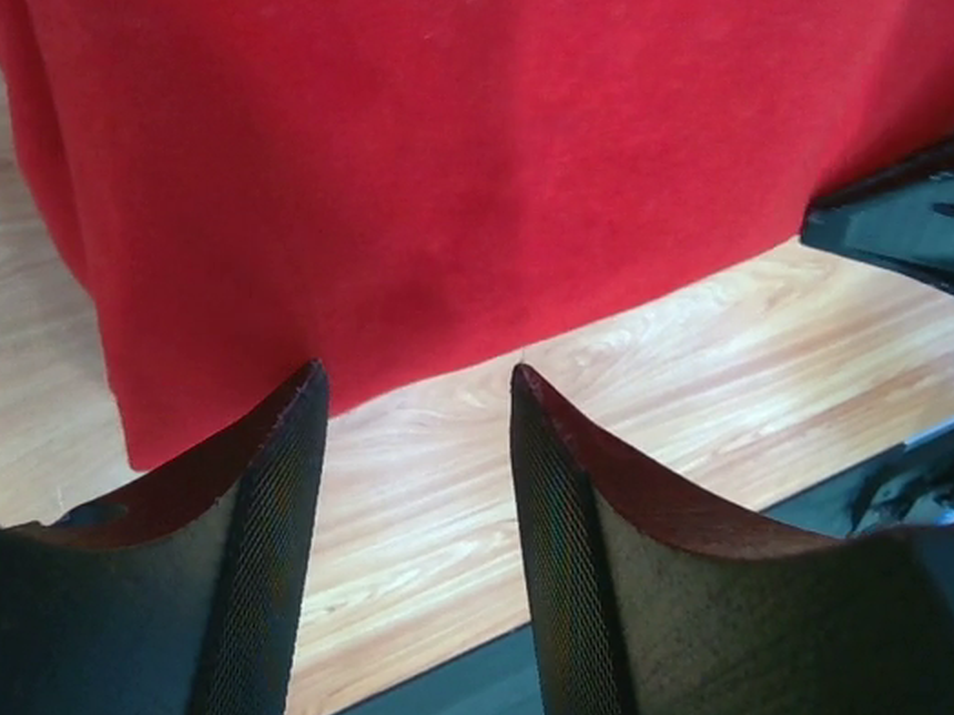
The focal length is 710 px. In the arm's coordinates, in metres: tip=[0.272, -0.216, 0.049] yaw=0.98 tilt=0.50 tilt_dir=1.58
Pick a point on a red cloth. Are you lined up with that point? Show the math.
Red cloth: pixel (395, 115)
Spot straight below the gripper: (380, 331)
Offset right in the image: about 0.006 m
Offset up in the image: about 0.051 m
Image right, in the arm's axes = (cos(yaw), sin(yaw)) = (cos(0.98), sin(0.98)) = (0.557, 0.830)
Image up, in the arm's axes = (-sin(yaw), cos(yaw)) = (-0.830, 0.557)
Move = offset right * image right + offset up * image up = 0.006 * (0.557, 0.830) + 0.051 * (-0.830, 0.557) = (-0.039, 0.033) m
Goal = tip + move = (0.272, -0.216) + (-0.039, 0.033) = (0.233, -0.183) m
Length of the move = sqrt((-0.039)^2 + 0.033^2) = 0.051 m
Lined up (within 0.02 m)? 0.051 >= 0.02, so no
